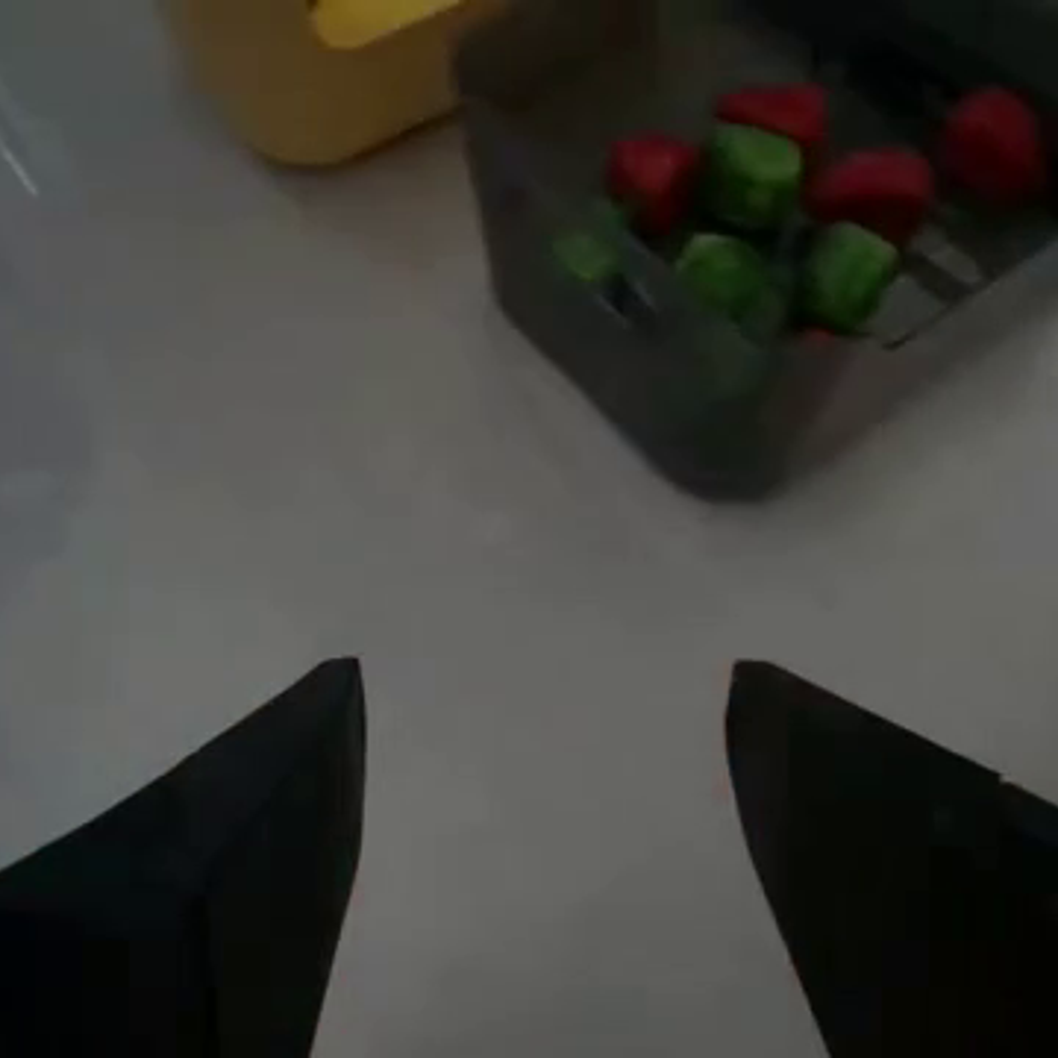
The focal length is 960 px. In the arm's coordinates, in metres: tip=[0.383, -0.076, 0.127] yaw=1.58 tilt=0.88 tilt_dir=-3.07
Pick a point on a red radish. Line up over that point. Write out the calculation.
Red radish: pixel (650, 160)
Spot straight below the gripper: (556, 888)
Error right in the image ≈ 0.039 m
Error up in the image ≈ 0.211 m
Image right, in the arm's axes = (cos(yaw), sin(yaw)) = (cos(1.58), sin(1.58)) = (-0.009, 1.000)
Image up, in the arm's axes = (-sin(yaw), cos(yaw)) = (-1.000, -0.009)
Move = error right * image right + error up * image up = 0.039 * (-0.009, 1.000) + 0.211 * (-1.000, -0.009) = (-0.211, 0.037) m
Target = tip + move = (0.383, -0.076) + (-0.211, 0.037) = (0.172, -0.039) m
Distance to move = sqrt((-0.211)^2 + 0.037^2) = 0.214 m
Already lined up (within 0.02 m)? 0.214 >= 0.02, so no
